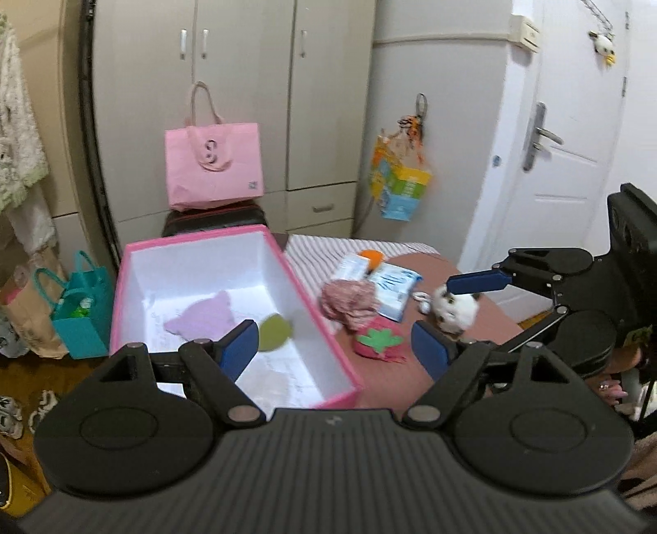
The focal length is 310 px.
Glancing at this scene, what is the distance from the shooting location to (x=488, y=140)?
0.708 meters

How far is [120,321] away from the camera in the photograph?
0.254 metres

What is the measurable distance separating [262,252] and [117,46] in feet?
2.843

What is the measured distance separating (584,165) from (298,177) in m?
1.208

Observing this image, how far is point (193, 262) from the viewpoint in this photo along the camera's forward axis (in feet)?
1.325

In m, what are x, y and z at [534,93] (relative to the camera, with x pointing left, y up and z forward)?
(-0.578, 0.455, 0.643)

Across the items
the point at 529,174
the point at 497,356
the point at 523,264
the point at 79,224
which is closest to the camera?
the point at 497,356

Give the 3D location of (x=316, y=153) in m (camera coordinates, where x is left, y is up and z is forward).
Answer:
(0.060, 0.404, 1.188)

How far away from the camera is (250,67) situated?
0.876 m

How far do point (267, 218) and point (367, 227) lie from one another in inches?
18.32

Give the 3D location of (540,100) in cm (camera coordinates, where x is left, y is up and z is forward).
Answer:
(-61.5, 45.1, 66.0)

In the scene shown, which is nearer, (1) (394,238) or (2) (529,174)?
(2) (529,174)

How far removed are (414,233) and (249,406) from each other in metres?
1.073

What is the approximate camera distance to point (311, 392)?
0.320 meters

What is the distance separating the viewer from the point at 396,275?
51.2 centimetres

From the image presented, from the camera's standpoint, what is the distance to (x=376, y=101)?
45.49 inches

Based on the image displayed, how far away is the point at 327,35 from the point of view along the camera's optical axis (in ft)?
3.049

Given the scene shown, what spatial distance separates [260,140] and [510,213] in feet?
2.940

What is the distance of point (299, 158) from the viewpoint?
1160 mm

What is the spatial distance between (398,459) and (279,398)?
29.6 cm

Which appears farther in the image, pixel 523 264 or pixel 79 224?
pixel 79 224

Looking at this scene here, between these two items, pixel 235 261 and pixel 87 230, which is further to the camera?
pixel 87 230

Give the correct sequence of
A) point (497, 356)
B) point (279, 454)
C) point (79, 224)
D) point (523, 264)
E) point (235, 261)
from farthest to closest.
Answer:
point (79, 224) → point (235, 261) → point (523, 264) → point (497, 356) → point (279, 454)
